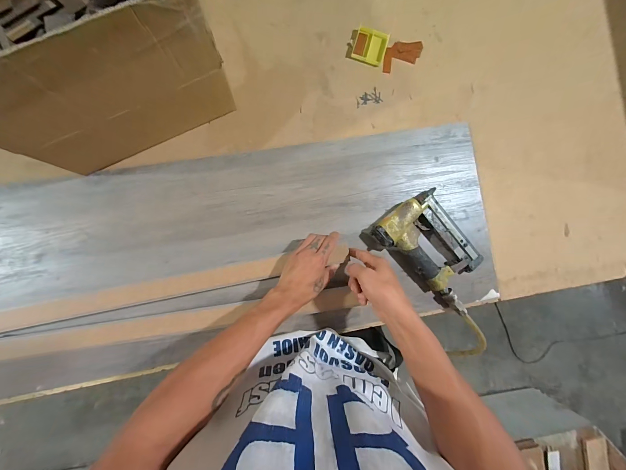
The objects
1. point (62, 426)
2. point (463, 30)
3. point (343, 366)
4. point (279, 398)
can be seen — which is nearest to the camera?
point (279, 398)

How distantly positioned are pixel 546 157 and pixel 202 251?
2.519ft

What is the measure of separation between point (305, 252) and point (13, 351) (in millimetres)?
533

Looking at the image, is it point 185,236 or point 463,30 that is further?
point 463,30

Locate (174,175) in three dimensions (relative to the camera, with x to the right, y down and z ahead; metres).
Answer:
(-0.258, -0.111, 0.489)

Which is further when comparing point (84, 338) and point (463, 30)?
point (463, 30)

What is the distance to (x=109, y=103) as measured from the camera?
0.37 metres

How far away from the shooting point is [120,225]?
1.562 feet

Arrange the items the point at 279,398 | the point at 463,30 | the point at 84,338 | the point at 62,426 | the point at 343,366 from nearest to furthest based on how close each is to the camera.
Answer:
1. the point at 279,398
2. the point at 343,366
3. the point at 84,338
4. the point at 463,30
5. the point at 62,426

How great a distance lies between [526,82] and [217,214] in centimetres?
73.0

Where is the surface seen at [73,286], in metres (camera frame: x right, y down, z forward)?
(-0.427, 0.092, 0.471)

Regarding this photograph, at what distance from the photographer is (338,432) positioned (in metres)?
0.27

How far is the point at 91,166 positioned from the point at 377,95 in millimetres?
556

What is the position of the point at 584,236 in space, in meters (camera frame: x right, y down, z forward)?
(0.606, 0.004, 0.589)

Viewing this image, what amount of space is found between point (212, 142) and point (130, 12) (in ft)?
0.83

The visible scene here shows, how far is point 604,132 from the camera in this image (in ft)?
1.98

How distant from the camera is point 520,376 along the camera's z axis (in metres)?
1.57

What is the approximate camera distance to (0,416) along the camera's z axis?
1.22 meters

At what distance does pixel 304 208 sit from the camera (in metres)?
0.53

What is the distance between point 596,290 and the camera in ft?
5.64

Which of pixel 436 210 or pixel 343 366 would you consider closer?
pixel 343 366

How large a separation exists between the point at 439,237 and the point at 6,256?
0.79 meters

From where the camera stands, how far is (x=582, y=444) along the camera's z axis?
1.21 m
